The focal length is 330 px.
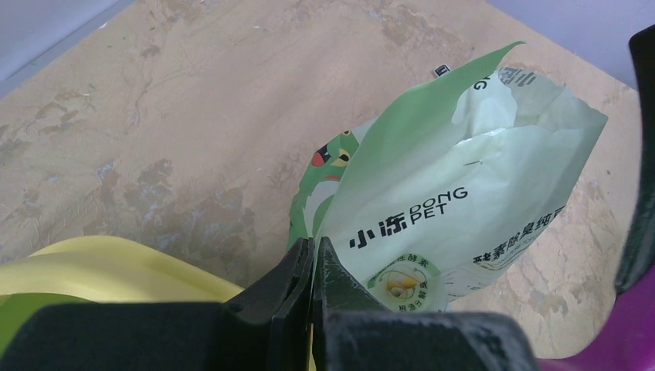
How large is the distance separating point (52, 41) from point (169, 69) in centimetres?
14.2

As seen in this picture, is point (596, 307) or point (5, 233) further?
point (596, 307)

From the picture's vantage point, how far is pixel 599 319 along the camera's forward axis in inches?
14.79

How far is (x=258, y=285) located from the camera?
3.50 inches

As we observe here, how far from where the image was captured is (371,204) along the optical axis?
0.17 metres

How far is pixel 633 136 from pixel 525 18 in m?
0.24

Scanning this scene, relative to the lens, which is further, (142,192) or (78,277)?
(142,192)

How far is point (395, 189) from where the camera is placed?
0.17 meters

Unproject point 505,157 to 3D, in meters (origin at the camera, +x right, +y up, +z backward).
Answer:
(0.090, 0.016, -0.172)

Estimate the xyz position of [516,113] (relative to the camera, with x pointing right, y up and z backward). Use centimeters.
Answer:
(9.6, 3.9, -17.2)

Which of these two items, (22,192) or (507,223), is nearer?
(507,223)

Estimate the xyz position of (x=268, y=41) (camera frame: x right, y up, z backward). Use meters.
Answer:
(-0.085, 0.195, -0.437)

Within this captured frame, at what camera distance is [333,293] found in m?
0.08

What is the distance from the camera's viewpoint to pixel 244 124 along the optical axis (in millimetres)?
389

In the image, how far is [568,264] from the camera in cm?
39.4

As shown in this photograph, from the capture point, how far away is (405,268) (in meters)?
0.20

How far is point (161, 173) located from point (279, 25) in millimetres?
252

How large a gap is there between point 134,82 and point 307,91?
0.669ft

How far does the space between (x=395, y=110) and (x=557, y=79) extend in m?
0.48

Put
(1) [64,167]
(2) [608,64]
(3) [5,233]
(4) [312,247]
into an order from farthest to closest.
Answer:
(2) [608,64] → (1) [64,167] → (3) [5,233] → (4) [312,247]

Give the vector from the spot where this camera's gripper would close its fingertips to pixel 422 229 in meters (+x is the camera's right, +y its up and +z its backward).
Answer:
(0.058, 0.002, -0.036)

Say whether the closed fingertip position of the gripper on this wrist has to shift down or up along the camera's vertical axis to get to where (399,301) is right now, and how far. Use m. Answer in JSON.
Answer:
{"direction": "down", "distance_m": 0.045}

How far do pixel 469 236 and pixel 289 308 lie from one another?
146 mm

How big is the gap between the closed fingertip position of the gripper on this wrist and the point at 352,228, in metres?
0.03

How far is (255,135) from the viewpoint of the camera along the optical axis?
0.39m

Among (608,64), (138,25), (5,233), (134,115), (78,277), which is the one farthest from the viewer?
(608,64)

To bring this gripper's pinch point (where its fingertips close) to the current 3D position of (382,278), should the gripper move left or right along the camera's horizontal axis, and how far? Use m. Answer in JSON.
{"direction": "right", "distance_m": 0.038}
